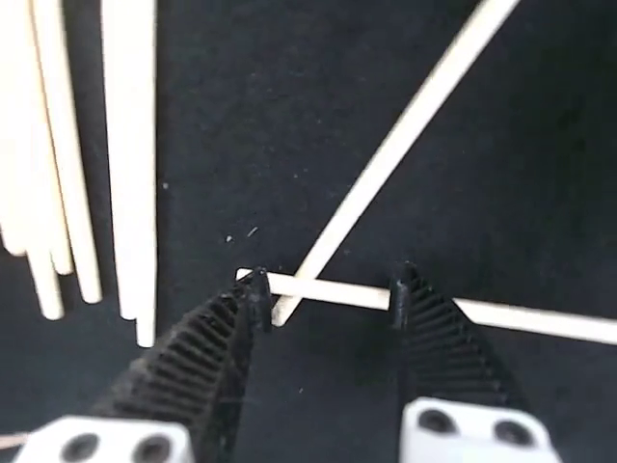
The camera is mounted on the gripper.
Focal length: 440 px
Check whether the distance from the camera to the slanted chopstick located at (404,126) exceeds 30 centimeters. No.
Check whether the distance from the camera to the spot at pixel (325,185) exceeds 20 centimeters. No.
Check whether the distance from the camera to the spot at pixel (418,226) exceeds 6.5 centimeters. Yes.
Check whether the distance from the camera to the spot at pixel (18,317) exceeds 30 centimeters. No.
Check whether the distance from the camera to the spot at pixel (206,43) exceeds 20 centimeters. No.
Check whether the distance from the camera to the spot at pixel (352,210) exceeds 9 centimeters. Yes.
